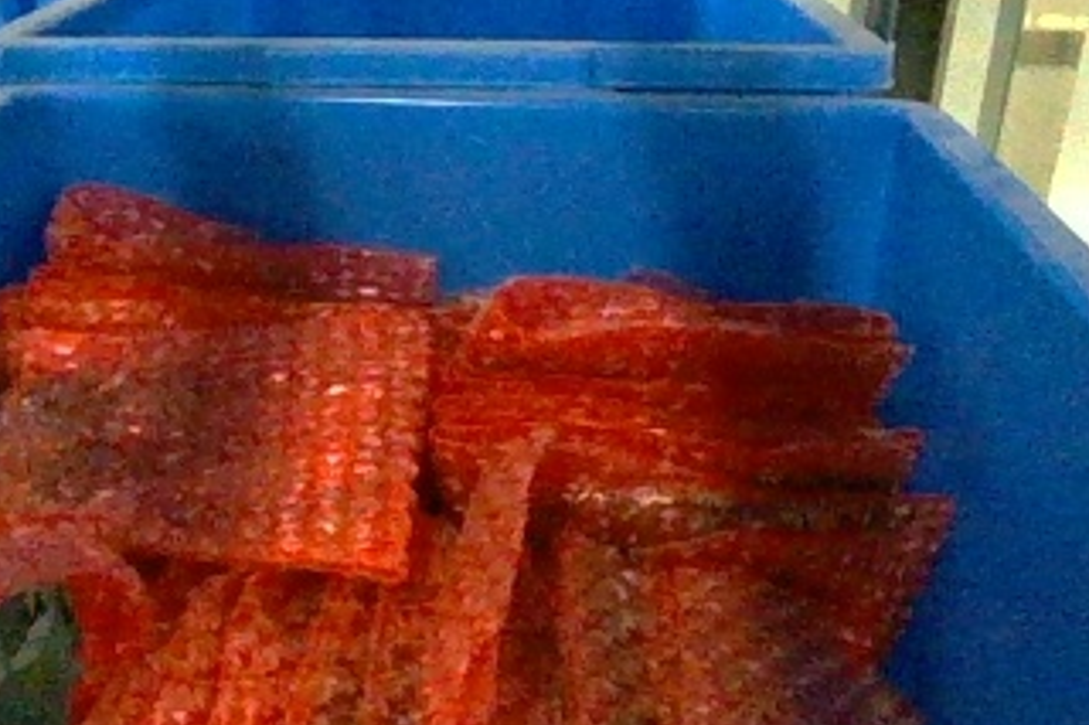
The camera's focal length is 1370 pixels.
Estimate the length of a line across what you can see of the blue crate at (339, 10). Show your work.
True size ≈ 35.7 cm
Edges: (42, 10), (835, 10)
Size in pixels = 835 - 42 = 793 px
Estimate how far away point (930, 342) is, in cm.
43.1
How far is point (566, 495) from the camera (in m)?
0.39
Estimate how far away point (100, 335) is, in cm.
45.2
